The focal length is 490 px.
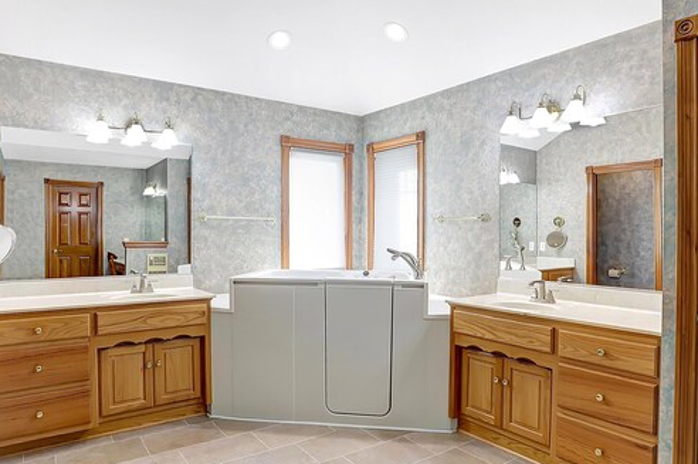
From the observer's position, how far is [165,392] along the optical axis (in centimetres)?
322

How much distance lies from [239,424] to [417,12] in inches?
114

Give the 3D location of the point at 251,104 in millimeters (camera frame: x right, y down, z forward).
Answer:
(-826, -1087, 4194)

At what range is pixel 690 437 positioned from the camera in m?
1.94

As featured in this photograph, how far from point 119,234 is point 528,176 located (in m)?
2.93

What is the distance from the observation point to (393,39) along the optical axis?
11.3 feet

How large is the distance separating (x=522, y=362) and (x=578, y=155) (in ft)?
4.32

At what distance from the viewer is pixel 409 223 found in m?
4.32

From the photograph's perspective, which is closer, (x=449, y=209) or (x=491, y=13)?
(x=491, y=13)

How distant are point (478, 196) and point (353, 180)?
1.41 meters

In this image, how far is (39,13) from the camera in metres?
2.99

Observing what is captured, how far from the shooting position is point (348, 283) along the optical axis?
3.17 m

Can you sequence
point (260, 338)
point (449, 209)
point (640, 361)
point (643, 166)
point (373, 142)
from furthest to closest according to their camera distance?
point (373, 142) → point (449, 209) → point (260, 338) → point (643, 166) → point (640, 361)

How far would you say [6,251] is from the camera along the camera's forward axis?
2604 mm

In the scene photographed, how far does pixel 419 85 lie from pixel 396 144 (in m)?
0.58

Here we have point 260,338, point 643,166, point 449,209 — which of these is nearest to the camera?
point 643,166

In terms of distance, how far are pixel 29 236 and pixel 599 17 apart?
380cm

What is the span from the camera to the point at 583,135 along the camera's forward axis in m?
3.00

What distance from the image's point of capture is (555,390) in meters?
2.52

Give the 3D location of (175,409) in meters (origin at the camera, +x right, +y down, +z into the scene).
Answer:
(-1.15, 1.17, 3.28)

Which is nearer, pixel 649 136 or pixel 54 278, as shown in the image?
pixel 649 136

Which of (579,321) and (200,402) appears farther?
(200,402)

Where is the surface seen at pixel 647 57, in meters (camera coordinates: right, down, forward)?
(1.67, -0.97, 2.72)
